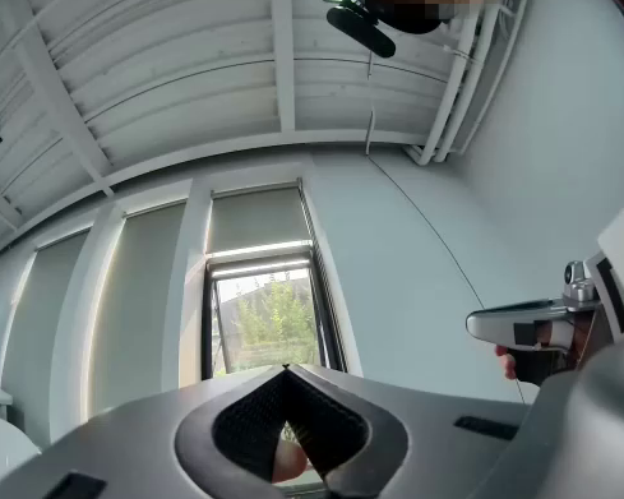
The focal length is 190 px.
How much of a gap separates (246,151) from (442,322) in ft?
5.853

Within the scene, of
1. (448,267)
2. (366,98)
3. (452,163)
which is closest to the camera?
(448,267)

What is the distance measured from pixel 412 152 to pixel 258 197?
4.591ft

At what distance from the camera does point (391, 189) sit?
130.4 cm

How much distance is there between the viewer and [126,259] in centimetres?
106.0

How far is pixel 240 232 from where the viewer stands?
1253mm

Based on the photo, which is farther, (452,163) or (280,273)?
(452,163)

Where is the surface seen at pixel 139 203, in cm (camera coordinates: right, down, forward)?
(-145.6, -43.6, 127.3)

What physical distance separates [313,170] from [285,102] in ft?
1.671

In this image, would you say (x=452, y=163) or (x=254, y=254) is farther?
(x=452, y=163)

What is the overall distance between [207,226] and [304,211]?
2.307 feet

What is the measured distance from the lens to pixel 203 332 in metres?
0.887

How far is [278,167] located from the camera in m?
1.413

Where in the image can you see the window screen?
[258, 218]

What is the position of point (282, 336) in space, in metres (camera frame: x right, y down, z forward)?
(-0.184, 0.563, 1.157)

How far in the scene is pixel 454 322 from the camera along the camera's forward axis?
0.789m

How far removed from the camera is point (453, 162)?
165.8 cm

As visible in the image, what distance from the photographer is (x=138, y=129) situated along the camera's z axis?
105.7 cm
